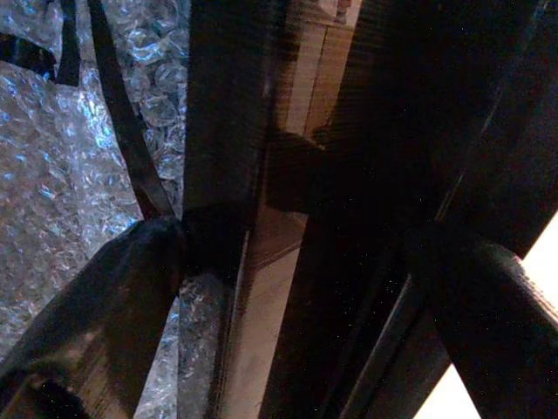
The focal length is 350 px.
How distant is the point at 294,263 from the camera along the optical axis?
0.310 ft

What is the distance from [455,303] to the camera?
75 millimetres

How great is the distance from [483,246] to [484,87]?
1.45 inches

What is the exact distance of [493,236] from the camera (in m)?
0.086

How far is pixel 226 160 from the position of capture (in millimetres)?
74

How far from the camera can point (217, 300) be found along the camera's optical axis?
93mm

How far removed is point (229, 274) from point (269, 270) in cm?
1.0

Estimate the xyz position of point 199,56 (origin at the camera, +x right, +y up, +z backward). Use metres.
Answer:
(-0.017, 0.031, -0.074)

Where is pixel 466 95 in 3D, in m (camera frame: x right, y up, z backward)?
(0.045, 0.026, -0.085)

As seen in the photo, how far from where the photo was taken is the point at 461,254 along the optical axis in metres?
0.077

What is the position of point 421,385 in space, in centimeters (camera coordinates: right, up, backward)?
(4.5, -5.7, -11.2)

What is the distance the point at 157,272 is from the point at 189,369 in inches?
2.74

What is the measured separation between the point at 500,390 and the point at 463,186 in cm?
4.7

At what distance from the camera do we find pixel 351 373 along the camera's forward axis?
0.429ft

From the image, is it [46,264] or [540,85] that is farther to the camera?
[46,264]

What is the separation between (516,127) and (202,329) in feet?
0.317

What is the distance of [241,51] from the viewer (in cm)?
6.4

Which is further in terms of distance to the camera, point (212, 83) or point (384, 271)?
point (384, 271)

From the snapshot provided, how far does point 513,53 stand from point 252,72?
2.28 inches

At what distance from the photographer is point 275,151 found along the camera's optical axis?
71 millimetres
